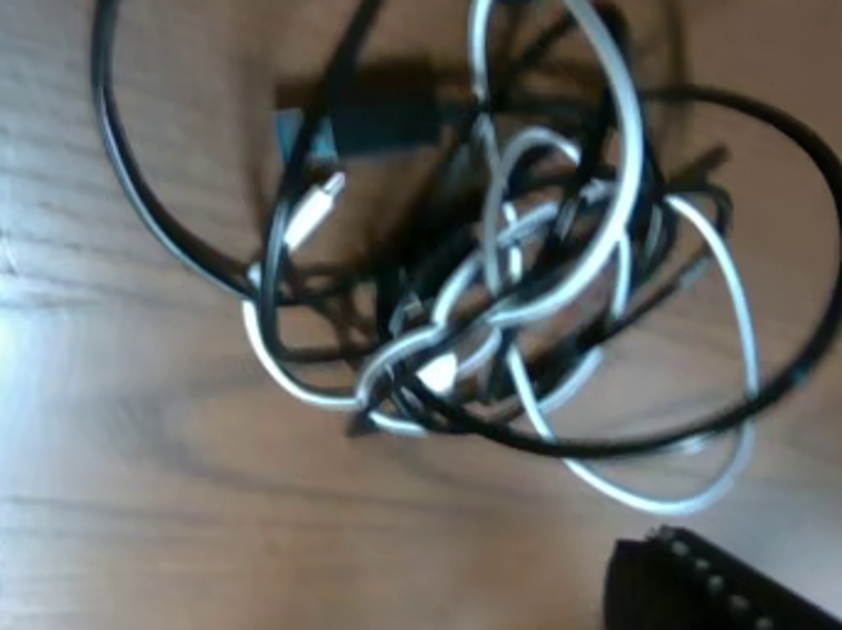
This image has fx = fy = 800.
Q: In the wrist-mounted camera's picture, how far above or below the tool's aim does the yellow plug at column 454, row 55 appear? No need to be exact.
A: The camera can't see the yellow plug from here.
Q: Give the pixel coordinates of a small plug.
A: column 338, row 131
